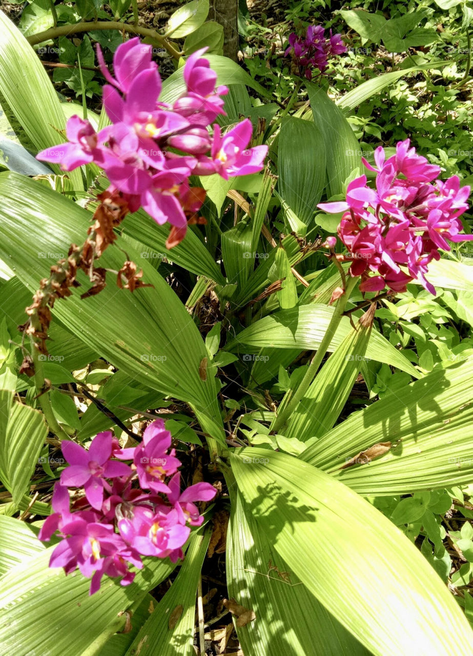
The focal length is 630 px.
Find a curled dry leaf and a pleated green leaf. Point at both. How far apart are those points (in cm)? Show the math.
Curled dry leaf: pixel (368, 454), depth ≈ 44.6 cm
Pleated green leaf: pixel (312, 334), depth ≈ 53.2 cm
Difference in the image plane ≈ 8.9 cm
Depth difference = 53.2 - 44.6 = 8.6 cm
Straight-line distance = sqrt(difference in the image plane^2 + depth difference^2) = sqrt(8.9^2 + 8.6^2) = 12.4 cm
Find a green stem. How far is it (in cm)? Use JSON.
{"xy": [314, 361], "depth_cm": 44.3}
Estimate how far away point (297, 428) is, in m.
0.512
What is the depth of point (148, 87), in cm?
28.7
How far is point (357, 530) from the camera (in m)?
0.371
